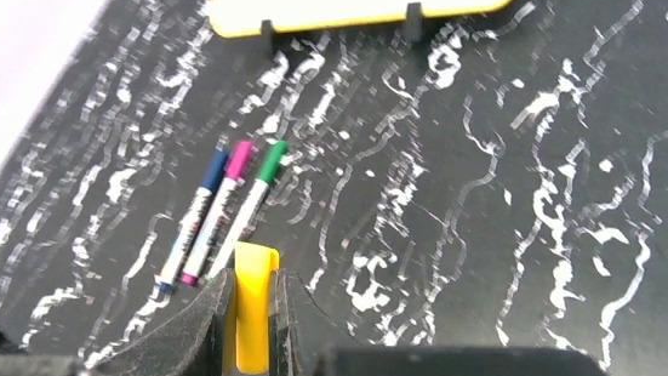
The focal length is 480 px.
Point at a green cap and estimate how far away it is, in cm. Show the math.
Location: (278, 149)
Opposite edges: (263, 180), (282, 141)
Size in pixels = √((282 − 263)² + (180 − 141)²) = 43 px
Actual size ≈ 4.0 cm
Depth = focal length × actual size ÷ size in pixels = 480 × 4.0 ÷ 43 = 44.7 cm
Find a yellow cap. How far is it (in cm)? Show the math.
Location: (257, 262)
Opposite edges: (256, 245), (256, 374)
Size in pixels = 374 − 245 = 129 px
Actual size ≈ 3.9 cm
Depth = focal length × actual size ÷ size in pixels = 480 × 3.9 ÷ 129 = 14.5 cm
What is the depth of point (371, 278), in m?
0.34
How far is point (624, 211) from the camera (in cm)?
27.9
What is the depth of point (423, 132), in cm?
36.9
